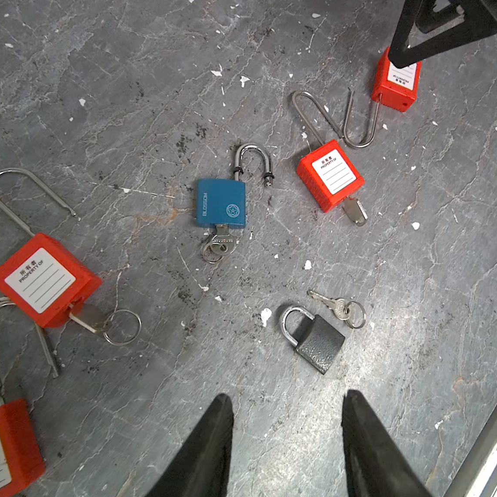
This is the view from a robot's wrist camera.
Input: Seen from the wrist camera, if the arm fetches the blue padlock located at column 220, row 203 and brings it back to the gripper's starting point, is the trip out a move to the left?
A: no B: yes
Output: B
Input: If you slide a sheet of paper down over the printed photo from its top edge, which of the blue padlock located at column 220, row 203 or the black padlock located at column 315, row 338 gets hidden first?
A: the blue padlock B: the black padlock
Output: A
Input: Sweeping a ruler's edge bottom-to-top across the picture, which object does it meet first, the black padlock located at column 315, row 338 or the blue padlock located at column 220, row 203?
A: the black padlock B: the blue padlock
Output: A
